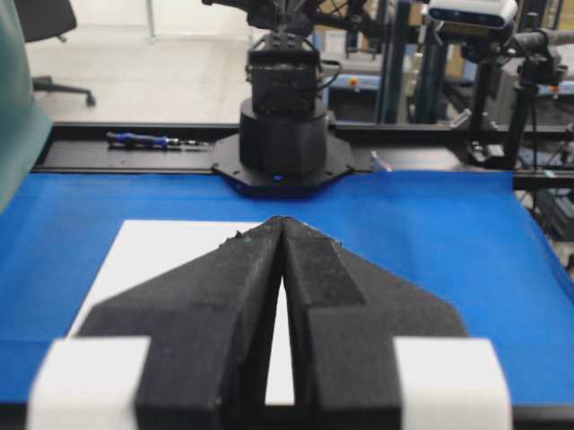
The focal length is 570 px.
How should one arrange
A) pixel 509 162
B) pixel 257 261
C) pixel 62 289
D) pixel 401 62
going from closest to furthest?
pixel 257 261 < pixel 62 289 < pixel 509 162 < pixel 401 62

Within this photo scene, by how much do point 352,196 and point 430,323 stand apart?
0.68m

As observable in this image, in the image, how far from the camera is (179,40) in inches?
180.53

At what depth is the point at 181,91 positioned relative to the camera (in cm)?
345.6

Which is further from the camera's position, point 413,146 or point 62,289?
point 413,146

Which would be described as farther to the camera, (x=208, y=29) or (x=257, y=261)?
(x=208, y=29)

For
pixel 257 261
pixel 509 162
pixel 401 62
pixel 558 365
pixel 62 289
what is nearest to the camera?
pixel 257 261

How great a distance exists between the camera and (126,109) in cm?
316.2

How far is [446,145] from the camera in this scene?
36.51 inches

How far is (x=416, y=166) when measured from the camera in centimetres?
86.0

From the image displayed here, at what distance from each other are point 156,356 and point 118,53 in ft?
14.62

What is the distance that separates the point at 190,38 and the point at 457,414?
189.39 inches

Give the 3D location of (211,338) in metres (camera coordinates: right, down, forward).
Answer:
(-0.010, 0.020, 0.089)

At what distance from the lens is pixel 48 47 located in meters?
4.37

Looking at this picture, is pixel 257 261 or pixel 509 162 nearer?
pixel 257 261

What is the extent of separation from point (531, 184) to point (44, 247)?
643 millimetres

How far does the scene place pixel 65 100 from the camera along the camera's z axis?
10.933 feet

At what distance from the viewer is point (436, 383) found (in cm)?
8.1

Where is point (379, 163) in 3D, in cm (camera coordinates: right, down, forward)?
(14.7, -7.1, 82.3)

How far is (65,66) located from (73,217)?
11.712ft

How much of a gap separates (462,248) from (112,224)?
41.8 cm

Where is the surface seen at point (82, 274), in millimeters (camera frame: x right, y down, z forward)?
(-208, 66, 608)

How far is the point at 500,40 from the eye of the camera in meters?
0.57
